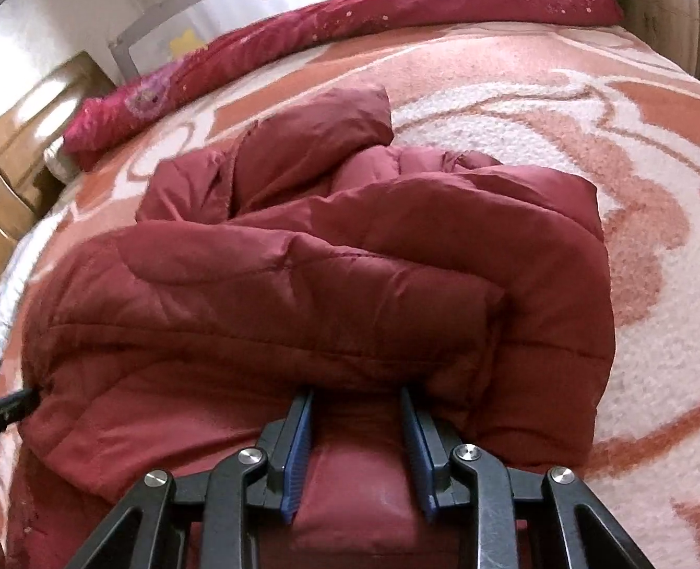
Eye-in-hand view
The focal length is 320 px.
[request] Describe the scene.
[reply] A dark red padded garment lies folded on a bed covered with an orange and cream blanket. Black gripper fingers reach in from the bottom edge, over the garment. Behind it are a rolled-up magenta fabric and some wooden furniture on the left.
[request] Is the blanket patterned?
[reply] Yes, it is patterned.
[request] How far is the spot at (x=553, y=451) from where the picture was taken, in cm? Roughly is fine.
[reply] The distance between the lens and the spot at (x=553, y=451) is 8 centimeters.
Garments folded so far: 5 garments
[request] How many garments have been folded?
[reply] 5 garments have been folded so far.
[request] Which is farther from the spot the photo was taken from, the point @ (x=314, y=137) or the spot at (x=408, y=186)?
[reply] Out of the point @ (x=314, y=137) and the spot at (x=408, y=186), the one further from the camera is the point @ (x=314, y=137).
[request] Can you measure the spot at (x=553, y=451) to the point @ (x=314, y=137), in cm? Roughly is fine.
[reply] The distance separating the spot at (x=553, y=451) and the point @ (x=314, y=137) is roughly 22 centimeters.
